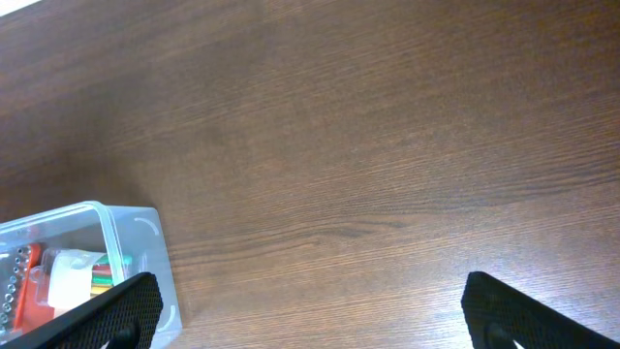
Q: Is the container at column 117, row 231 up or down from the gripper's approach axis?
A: down
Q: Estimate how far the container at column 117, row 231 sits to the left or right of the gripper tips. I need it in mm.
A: 193 left
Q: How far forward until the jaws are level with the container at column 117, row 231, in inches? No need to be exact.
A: 7
